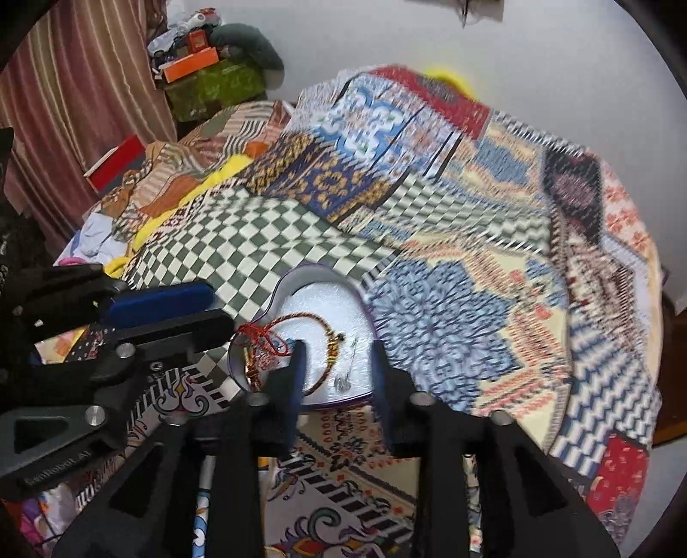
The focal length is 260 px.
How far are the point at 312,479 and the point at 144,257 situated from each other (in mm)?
287

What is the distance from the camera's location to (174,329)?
0.273 feet

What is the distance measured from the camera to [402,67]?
0.43 meters

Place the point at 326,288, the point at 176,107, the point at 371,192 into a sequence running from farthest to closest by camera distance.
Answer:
the point at 176,107, the point at 371,192, the point at 326,288

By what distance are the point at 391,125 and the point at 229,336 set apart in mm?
386

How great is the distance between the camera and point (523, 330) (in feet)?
0.52

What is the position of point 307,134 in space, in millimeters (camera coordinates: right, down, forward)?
(-39, -210, 330)

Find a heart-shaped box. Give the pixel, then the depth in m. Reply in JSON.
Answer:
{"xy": [296, 279], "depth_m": 0.188}

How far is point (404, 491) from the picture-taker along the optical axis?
10.5cm

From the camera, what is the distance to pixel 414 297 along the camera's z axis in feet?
0.63

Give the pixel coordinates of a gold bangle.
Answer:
(331, 344)

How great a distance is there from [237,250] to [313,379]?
140mm

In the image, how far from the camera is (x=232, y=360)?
0.16 m

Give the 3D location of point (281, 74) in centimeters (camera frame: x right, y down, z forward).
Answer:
(-31.0, -121.4, 116.5)

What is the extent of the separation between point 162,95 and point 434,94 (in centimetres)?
156.8

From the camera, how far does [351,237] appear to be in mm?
257

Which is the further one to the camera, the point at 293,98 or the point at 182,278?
the point at 293,98

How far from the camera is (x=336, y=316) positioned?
0.18m

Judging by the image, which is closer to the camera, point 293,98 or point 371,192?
point 371,192
